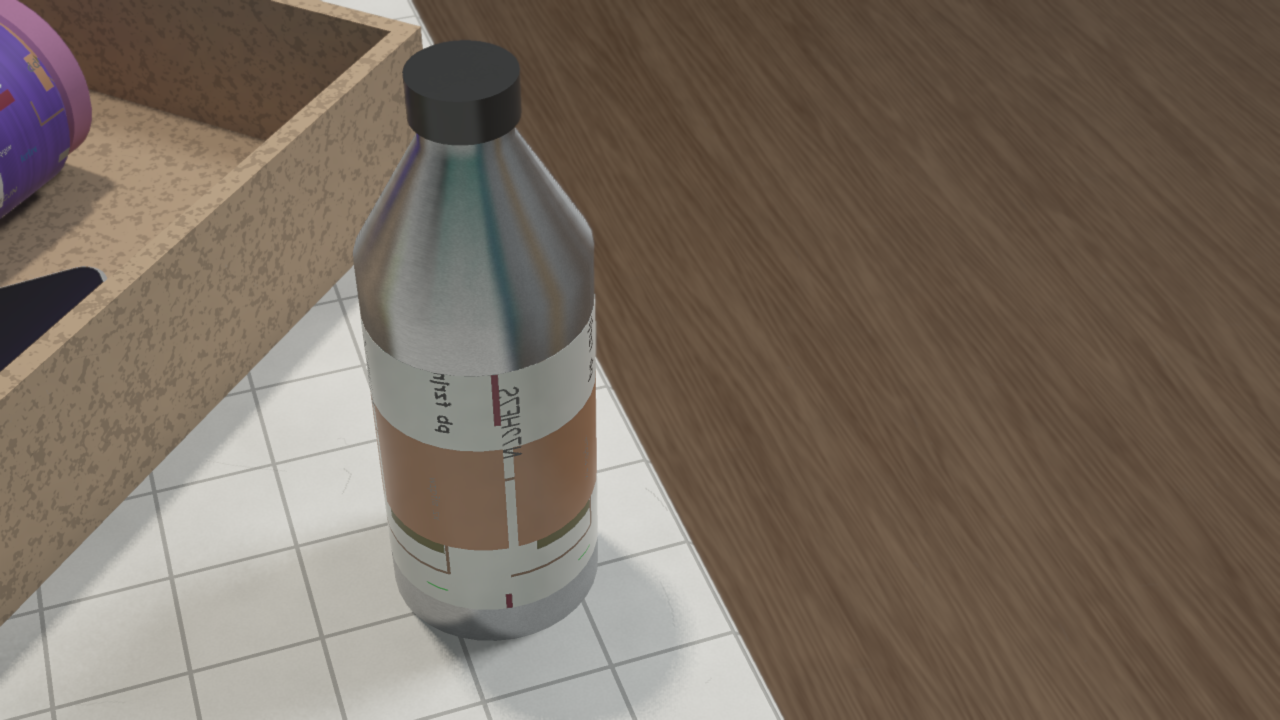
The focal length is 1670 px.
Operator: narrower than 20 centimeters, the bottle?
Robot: Yep.
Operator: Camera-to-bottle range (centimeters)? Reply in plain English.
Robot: 44.8 centimeters, roughly.
